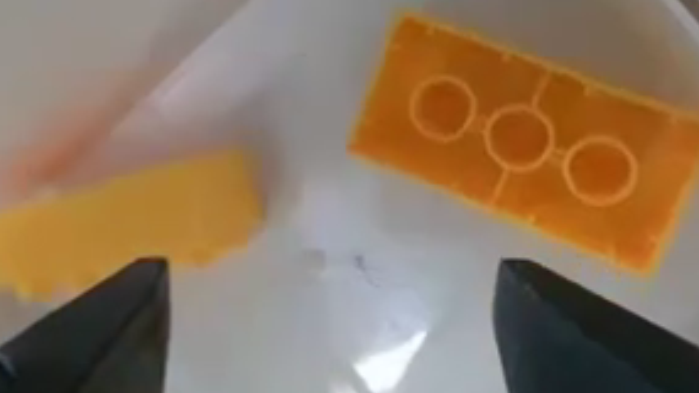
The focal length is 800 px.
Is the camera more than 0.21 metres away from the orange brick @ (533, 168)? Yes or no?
no
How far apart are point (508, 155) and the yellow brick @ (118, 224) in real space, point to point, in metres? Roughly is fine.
0.09
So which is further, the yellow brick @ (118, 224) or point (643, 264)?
yellow brick @ (118, 224)
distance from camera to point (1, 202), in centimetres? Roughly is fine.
21
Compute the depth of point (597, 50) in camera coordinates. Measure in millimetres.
175
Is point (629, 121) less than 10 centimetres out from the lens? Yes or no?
no
